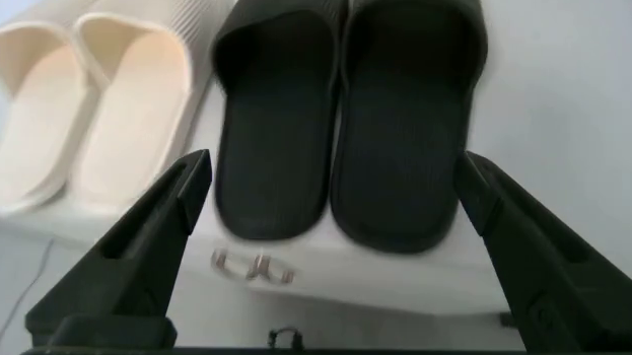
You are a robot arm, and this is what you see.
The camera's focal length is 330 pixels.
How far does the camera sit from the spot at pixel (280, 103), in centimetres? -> 28 centimetres.
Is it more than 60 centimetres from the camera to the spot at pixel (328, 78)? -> Nope.
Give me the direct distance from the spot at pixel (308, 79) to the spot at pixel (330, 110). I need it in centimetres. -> 3 centimetres.
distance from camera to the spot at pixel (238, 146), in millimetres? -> 269 millimetres.
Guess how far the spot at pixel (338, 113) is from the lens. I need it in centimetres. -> 27 centimetres.
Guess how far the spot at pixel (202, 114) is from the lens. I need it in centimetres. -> 30 centimetres.
